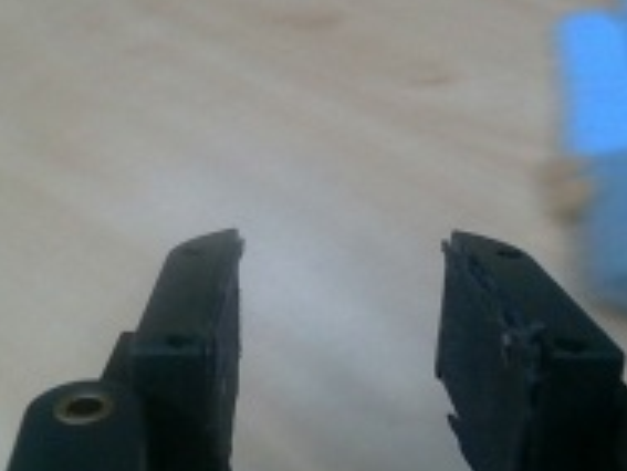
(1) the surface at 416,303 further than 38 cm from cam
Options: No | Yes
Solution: No
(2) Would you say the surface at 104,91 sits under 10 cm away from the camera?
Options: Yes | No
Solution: No
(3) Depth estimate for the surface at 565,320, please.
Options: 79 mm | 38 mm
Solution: 79 mm
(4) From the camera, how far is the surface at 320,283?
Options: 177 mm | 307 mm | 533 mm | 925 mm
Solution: 177 mm
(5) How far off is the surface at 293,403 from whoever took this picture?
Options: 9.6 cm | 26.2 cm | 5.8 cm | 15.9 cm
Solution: 15.9 cm
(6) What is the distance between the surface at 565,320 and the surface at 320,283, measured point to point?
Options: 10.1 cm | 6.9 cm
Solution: 10.1 cm
